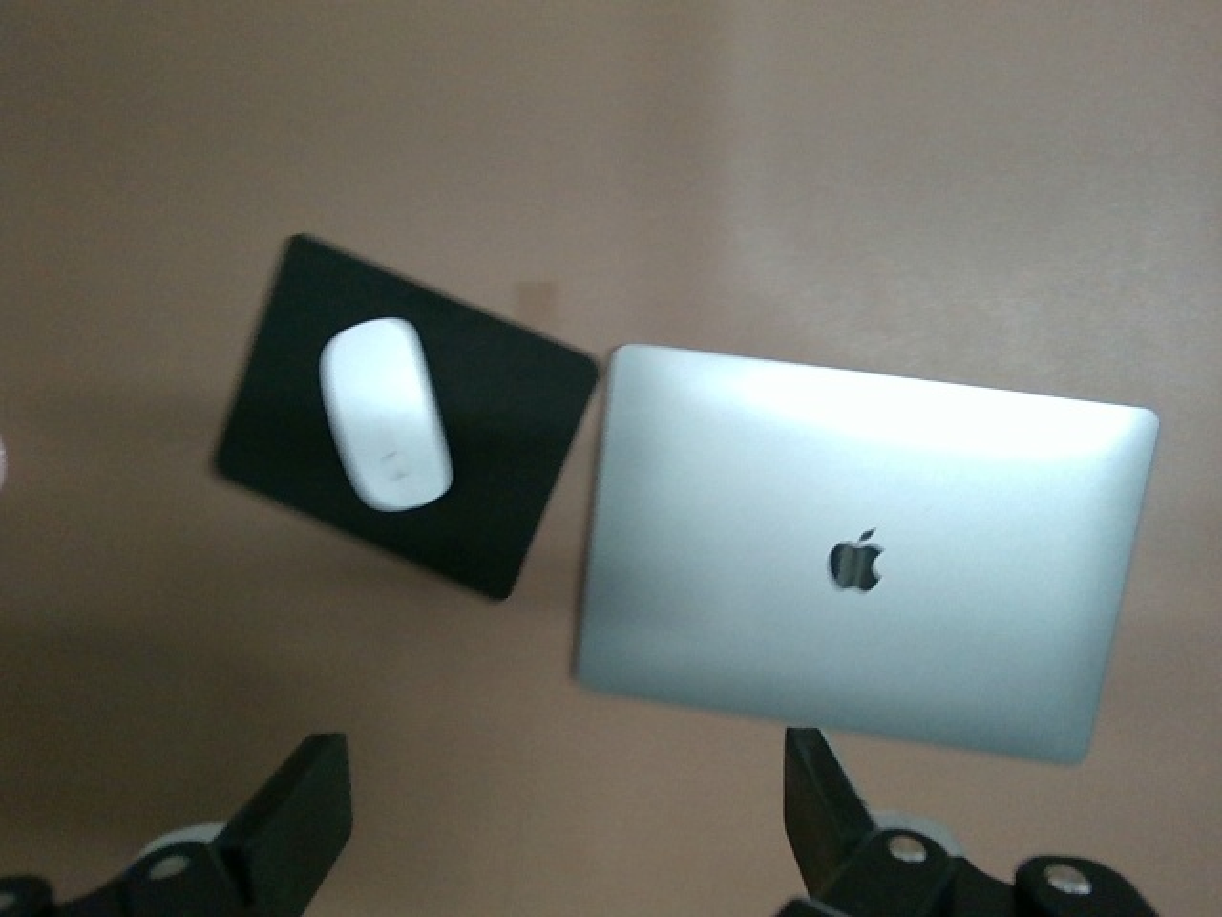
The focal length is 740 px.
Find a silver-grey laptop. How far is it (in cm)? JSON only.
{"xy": [833, 549], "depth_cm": 42.7}
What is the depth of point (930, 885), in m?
0.096
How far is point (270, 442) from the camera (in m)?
0.457
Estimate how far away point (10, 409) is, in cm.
47.1
